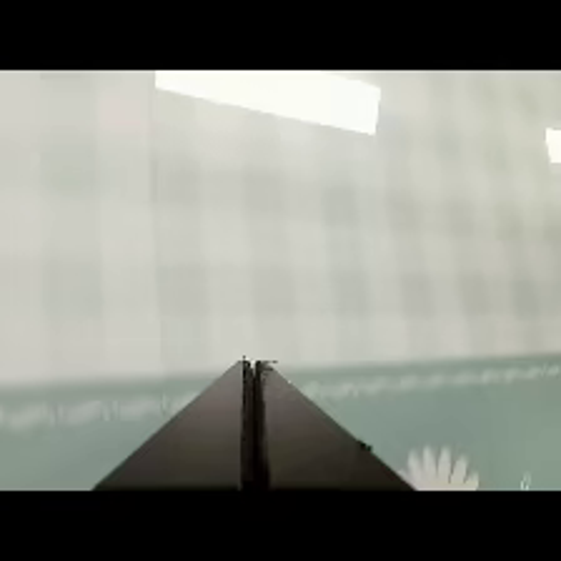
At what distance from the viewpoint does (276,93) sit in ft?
1.676

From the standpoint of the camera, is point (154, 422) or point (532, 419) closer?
point (154, 422)

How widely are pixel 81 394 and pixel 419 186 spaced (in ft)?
1.209

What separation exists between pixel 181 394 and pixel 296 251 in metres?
0.151

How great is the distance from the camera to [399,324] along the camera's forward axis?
52.6 centimetres

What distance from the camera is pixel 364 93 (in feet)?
1.857

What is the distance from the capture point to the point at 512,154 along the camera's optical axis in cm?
66.4

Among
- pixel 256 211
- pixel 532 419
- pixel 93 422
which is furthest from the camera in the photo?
pixel 532 419

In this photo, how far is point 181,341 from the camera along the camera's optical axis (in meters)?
0.421

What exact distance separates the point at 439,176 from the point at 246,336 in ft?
0.914

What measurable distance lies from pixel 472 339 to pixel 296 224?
0.696 feet

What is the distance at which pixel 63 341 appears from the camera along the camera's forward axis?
38.1cm

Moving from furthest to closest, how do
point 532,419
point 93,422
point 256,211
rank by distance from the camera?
point 532,419 → point 256,211 → point 93,422

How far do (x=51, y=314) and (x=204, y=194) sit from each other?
0.146 metres

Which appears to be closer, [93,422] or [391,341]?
[93,422]

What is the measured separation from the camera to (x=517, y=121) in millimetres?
681

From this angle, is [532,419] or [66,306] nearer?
[66,306]

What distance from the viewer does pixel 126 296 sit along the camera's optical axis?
407 millimetres

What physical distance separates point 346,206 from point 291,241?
70 millimetres

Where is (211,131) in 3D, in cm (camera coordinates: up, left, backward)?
(12.4, 3.9, -47.0)

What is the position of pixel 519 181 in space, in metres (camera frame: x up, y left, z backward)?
(0.119, -0.283, -0.661)

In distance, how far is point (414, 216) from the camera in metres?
0.562

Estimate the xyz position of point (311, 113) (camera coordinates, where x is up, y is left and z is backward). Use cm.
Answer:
(15.4, -4.4, -52.5)
